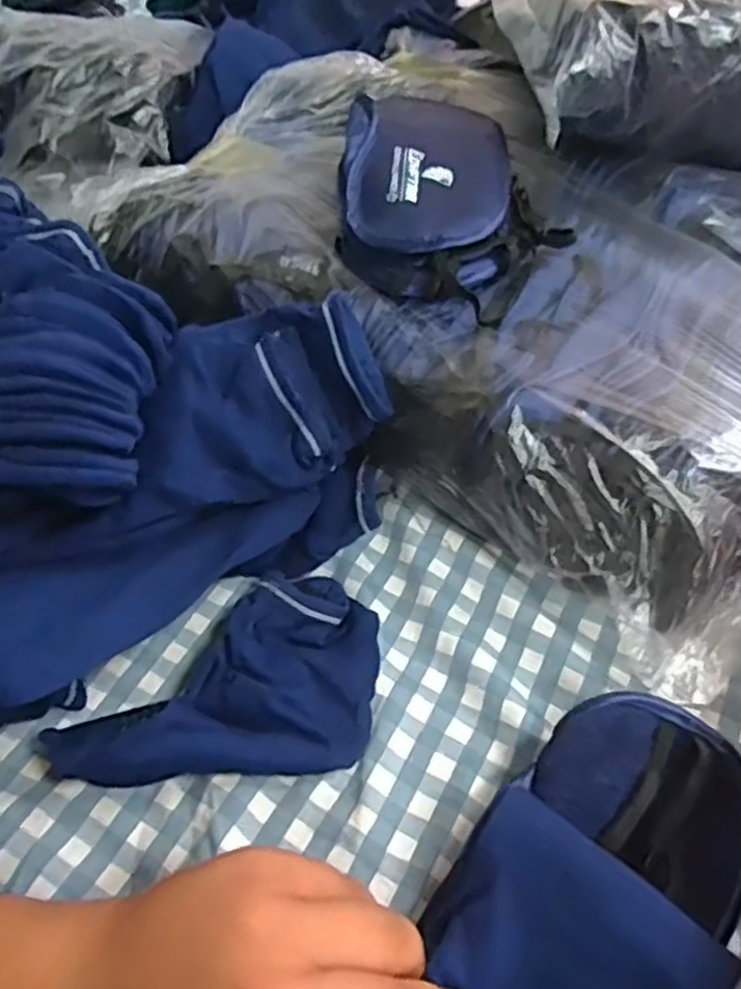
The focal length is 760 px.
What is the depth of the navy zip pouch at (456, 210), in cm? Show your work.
Opposite edges: (335, 241), (575, 239)
True span ≈ 12.9 cm
Apparent span = √((575 - 335)² + (241 - 239)²) = 240 px
Distance from the camera = focal length × true span / apparent span = 760 × 12.9 / 240 = 40.9 cm
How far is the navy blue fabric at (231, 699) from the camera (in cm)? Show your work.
Opposite edges: (38, 736), (372, 714)
True span ≈ 14.9 cm
Apparent span = √((372 - 38)² + (736 - 714)²) = 335 px
Distance from the camera = focal length × true span / apparent span = 760 × 14.9 / 335 = 33.8 cm
